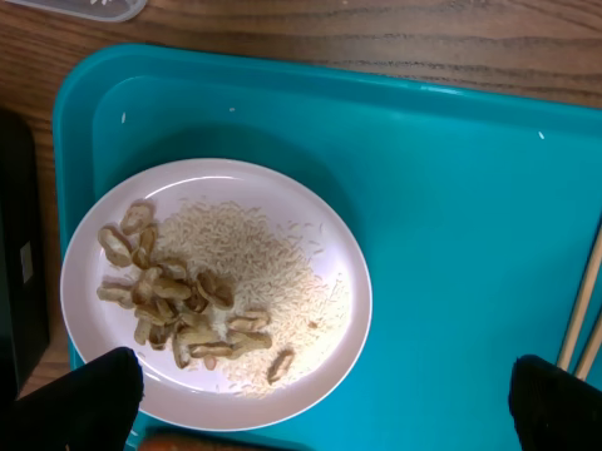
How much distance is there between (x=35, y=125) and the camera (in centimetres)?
24.1

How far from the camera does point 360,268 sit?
24.7 cm

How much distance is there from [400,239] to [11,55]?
0.806 ft

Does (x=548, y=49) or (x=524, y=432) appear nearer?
(x=524, y=432)

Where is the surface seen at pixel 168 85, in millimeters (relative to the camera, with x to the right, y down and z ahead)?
(-73, -78, 231)

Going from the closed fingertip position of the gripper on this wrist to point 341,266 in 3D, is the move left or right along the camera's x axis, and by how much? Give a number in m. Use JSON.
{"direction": "right", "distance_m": 0.021}

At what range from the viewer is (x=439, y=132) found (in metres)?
0.239

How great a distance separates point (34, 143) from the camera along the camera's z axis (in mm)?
244

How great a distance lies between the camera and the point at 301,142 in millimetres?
242

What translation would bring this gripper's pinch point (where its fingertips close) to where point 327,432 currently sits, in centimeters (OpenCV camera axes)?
(1.6, 12.6, 21.6)

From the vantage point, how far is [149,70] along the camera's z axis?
0.226 meters

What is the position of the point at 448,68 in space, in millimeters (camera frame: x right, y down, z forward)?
(85, -91, 229)

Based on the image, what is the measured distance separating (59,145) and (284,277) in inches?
5.69

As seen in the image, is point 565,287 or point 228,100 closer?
point 228,100

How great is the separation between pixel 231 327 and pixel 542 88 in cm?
23.8

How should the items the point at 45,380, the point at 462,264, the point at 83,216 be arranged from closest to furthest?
the point at 83,216 < the point at 462,264 < the point at 45,380

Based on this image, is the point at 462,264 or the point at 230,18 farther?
the point at 462,264

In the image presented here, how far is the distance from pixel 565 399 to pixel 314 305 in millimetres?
201

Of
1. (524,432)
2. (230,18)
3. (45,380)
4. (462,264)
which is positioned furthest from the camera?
(45,380)

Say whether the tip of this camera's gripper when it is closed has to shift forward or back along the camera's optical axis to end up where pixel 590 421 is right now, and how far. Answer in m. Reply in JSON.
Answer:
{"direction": "back", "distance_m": 0.030}

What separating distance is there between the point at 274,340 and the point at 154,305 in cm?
7.8

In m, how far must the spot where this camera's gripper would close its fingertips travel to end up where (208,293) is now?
0.160

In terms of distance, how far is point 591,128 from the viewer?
23.2 centimetres

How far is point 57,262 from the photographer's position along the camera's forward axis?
265 millimetres

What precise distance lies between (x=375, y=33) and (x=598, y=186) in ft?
0.567

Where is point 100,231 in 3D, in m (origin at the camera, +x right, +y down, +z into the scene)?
(-0.117, 0.003, 0.248)

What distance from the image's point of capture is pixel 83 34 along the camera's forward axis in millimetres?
226
